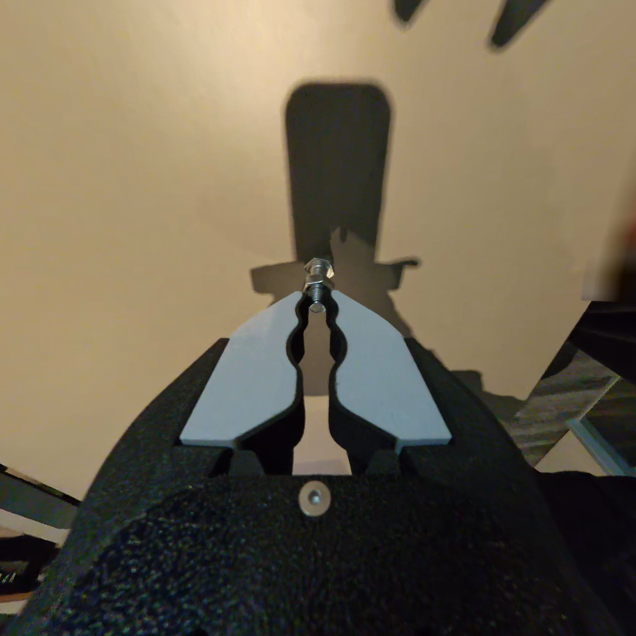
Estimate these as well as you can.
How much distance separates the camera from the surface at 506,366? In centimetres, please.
roughly 24.3 centimetres
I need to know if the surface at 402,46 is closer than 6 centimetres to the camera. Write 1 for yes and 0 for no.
0
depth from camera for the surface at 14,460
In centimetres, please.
roughly 29.4 centimetres
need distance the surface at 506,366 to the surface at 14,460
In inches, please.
roughly 20.5 inches
